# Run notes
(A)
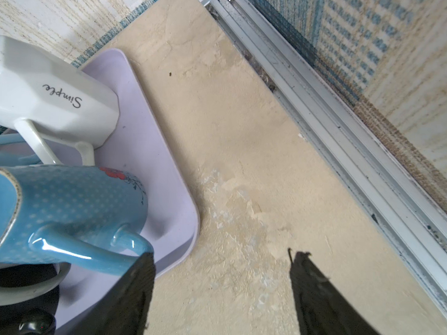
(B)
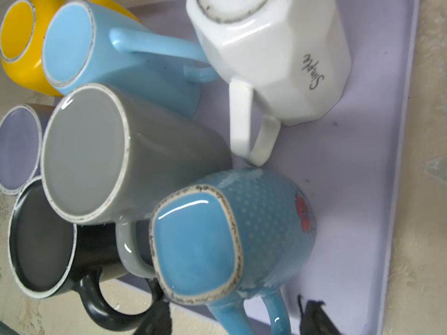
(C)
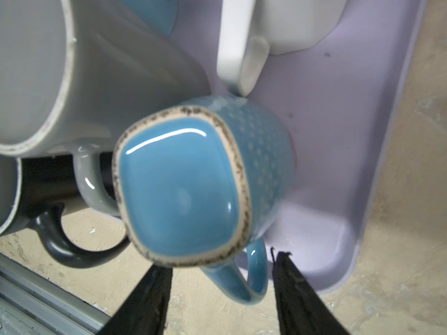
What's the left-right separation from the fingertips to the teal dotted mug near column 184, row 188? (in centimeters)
1.2 left
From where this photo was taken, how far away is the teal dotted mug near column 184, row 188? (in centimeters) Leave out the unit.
6.7
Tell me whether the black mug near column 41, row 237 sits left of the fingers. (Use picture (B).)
yep
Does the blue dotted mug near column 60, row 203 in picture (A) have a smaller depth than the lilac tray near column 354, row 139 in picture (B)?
yep
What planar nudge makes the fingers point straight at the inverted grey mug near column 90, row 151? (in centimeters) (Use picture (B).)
8.1 left and 2.7 up
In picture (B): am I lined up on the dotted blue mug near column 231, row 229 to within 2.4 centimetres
yep
